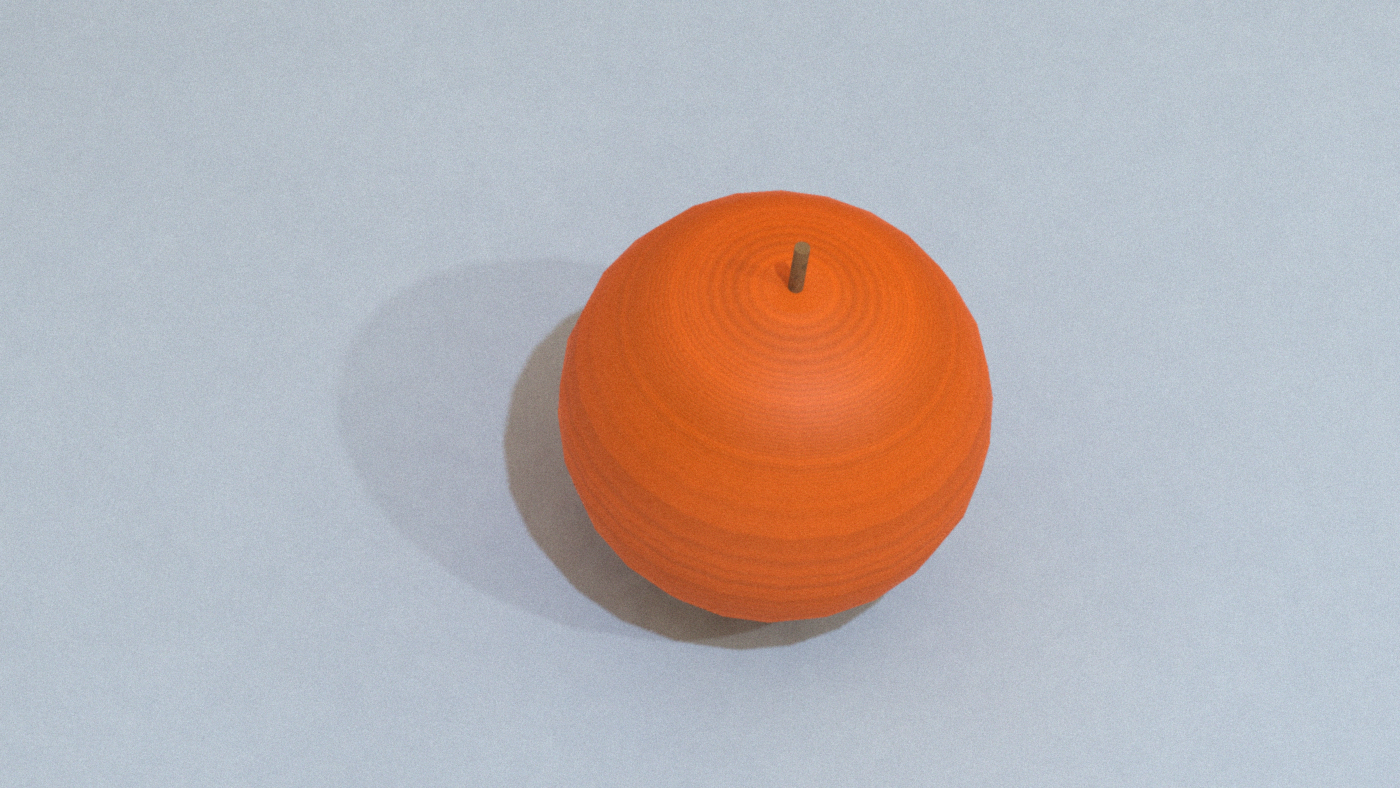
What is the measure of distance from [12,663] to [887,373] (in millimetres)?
155

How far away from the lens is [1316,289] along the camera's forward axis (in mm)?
561

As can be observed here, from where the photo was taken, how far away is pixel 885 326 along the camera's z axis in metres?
0.467

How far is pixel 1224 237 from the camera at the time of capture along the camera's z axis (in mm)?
566

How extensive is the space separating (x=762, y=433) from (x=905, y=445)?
24 mm

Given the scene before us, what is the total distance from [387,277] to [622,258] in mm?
73

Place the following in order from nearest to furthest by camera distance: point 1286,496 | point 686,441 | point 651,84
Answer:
point 686,441, point 1286,496, point 651,84

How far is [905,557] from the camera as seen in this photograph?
47.8cm

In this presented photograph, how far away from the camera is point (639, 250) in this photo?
48.3cm

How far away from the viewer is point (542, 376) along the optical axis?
1.756 feet

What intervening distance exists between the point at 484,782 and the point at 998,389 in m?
0.124

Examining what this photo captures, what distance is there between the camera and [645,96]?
57.5 centimetres

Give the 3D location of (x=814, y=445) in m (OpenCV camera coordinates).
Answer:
(0.018, 0.008, 0.460)

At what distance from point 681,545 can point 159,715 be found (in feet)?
0.307

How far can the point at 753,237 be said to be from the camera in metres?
0.474

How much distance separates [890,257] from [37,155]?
17.5cm

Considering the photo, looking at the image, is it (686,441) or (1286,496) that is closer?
(686,441)

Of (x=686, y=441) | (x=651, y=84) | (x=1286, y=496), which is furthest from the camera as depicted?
(x=651, y=84)

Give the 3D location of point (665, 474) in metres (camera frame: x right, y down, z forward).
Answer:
(-0.005, 0.013, 0.466)

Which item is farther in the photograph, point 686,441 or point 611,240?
point 611,240

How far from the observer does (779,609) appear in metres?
0.479

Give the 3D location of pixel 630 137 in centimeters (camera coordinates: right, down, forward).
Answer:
(-1.3, -4.9, 56.9)

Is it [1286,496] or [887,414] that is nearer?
[887,414]
